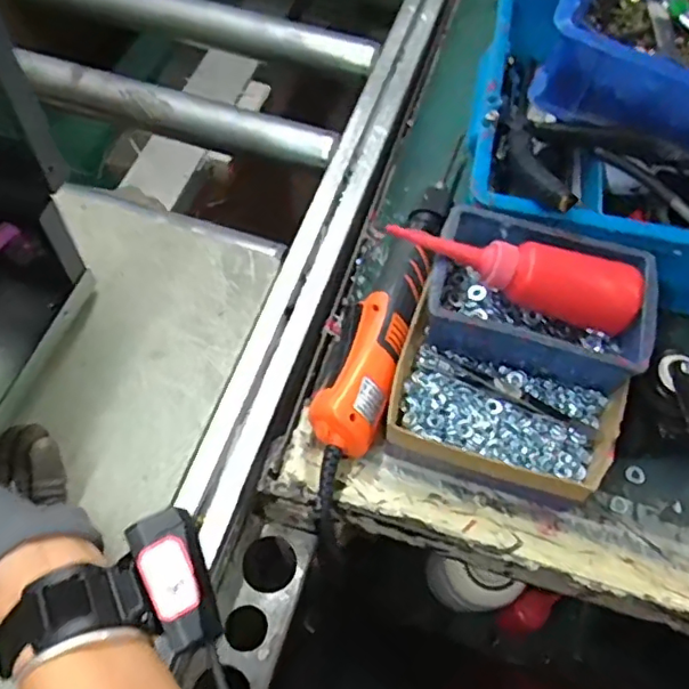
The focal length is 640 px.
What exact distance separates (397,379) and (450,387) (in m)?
0.037

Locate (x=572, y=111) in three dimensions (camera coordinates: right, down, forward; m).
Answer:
(0.182, -0.187, 0.512)

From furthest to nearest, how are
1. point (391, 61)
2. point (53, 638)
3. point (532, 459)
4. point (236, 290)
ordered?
point (391, 61)
point (236, 290)
point (532, 459)
point (53, 638)

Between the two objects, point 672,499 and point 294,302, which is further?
point 294,302

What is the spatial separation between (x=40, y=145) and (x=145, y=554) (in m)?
0.253

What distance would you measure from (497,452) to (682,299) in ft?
0.671

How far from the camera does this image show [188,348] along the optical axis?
491mm

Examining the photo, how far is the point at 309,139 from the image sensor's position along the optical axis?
64.0 centimetres

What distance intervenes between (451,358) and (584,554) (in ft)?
0.502

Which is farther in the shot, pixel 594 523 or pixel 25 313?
pixel 25 313

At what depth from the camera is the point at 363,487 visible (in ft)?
1.395

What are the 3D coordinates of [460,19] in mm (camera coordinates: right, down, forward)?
(122, -343, 675)

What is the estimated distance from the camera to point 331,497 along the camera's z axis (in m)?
0.411

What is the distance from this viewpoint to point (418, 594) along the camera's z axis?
79.0 cm

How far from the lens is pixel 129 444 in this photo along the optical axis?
44.8 centimetres

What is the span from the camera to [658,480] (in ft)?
1.447

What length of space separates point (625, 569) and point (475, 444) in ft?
0.403

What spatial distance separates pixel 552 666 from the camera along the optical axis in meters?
0.738

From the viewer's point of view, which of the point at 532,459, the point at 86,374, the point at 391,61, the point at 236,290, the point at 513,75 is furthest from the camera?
the point at 391,61

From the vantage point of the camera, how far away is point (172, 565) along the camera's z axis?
0.326 metres

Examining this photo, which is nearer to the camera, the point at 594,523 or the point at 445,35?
the point at 594,523

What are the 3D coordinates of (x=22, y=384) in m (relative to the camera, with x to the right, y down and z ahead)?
(-0.231, 0.029, 0.459)

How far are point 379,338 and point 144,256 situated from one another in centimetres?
22.4
